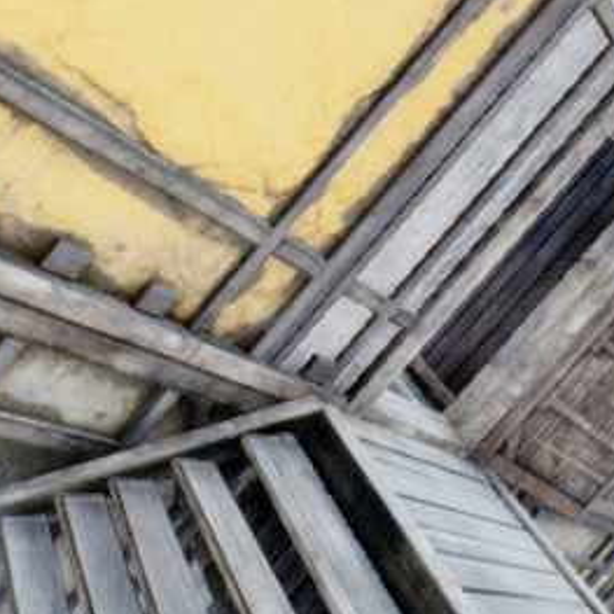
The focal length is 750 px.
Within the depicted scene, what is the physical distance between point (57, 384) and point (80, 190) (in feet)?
2.82

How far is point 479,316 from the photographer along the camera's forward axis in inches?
240

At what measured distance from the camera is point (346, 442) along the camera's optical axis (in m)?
3.63

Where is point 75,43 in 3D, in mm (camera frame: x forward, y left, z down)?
(2303, 730, -845)

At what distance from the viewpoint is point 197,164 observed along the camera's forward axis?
2.79m

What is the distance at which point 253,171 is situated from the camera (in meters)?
2.93

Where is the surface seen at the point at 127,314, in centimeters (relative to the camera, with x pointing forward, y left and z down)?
(301, 69, 0)

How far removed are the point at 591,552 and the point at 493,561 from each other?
426 centimetres

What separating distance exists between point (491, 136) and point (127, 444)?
216cm

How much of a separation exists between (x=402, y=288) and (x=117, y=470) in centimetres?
154

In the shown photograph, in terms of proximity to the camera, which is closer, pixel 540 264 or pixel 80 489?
pixel 80 489

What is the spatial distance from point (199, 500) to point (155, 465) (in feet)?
0.87

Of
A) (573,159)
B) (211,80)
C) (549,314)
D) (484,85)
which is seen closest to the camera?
(211,80)

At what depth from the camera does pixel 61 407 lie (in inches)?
126

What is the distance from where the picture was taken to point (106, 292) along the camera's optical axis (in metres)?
2.98

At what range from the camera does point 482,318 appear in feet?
19.9

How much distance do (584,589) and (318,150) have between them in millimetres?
3033

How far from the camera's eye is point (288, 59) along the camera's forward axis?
2679 millimetres

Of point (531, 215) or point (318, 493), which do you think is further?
point (531, 215)

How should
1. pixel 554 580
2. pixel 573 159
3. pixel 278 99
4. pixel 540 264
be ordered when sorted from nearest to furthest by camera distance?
1. pixel 278 99
2. pixel 573 159
3. pixel 554 580
4. pixel 540 264

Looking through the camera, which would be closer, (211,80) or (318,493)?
(211,80)

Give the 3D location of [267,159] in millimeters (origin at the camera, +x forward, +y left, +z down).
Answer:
(2923, 153, -599)

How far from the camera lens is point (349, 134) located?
3.01 metres
